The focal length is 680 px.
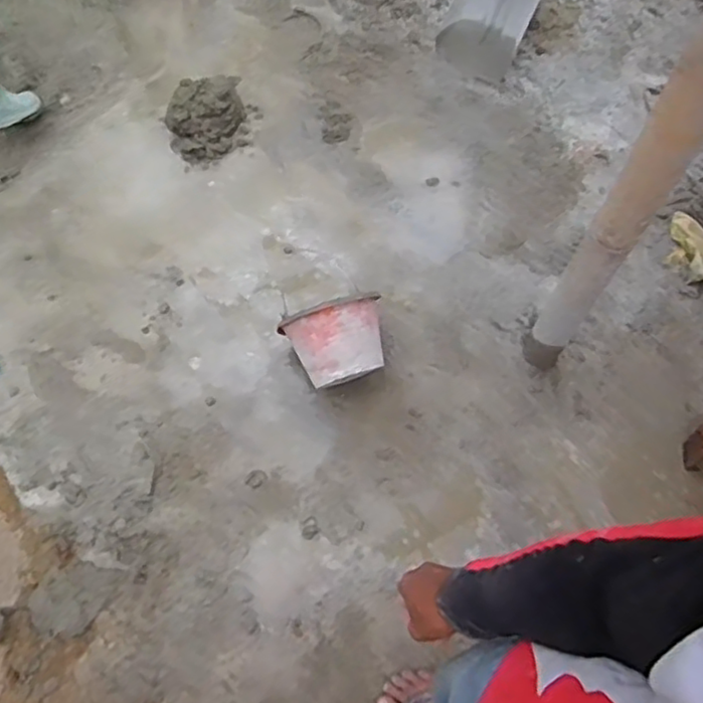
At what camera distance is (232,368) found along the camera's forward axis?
1.52 metres

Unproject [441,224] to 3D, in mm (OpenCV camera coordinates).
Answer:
(217, -308, 1634)

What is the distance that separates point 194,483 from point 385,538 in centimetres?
41.1

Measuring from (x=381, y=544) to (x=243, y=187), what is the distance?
91.3cm

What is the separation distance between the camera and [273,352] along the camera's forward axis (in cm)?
152.2

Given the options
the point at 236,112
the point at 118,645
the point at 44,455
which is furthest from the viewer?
the point at 236,112

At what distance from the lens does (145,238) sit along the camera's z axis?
1.64 meters

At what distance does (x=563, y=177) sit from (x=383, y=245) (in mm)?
482

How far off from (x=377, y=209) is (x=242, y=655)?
1014 mm

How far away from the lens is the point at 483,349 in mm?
1507

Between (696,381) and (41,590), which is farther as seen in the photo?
(696,381)

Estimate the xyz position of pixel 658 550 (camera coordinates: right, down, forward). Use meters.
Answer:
(0.175, 0.113, 0.396)

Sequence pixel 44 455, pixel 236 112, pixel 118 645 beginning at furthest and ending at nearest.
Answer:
pixel 236 112 → pixel 44 455 → pixel 118 645

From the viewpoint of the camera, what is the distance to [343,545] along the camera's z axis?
4.538ft

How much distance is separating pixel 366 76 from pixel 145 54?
0.61m

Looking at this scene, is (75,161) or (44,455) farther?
(75,161)

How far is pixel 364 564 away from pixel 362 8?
1.45 metres

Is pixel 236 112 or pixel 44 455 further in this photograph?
pixel 236 112

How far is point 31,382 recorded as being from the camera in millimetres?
1506

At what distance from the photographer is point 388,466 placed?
1437 millimetres

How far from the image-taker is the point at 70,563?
134.4cm

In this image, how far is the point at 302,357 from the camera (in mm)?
1402

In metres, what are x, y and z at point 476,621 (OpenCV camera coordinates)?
(0.116, 0.250, 0.647)
